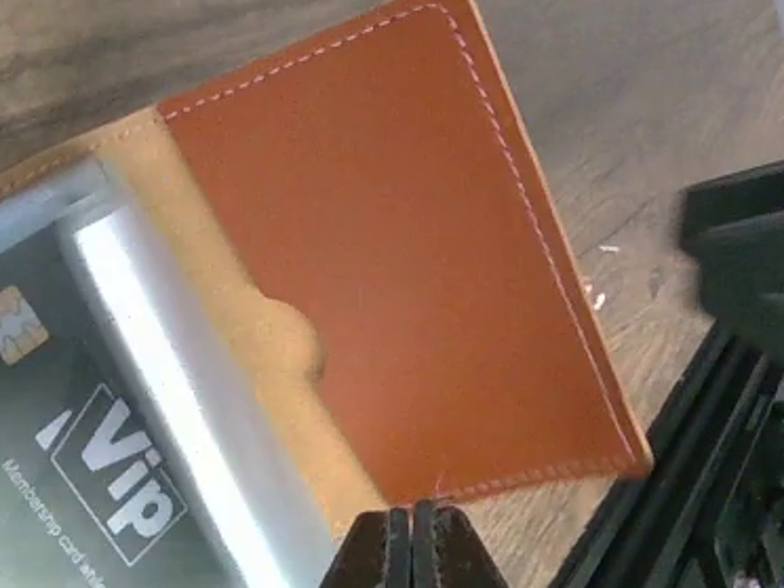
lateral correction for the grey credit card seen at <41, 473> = left
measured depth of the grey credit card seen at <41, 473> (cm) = 13.6
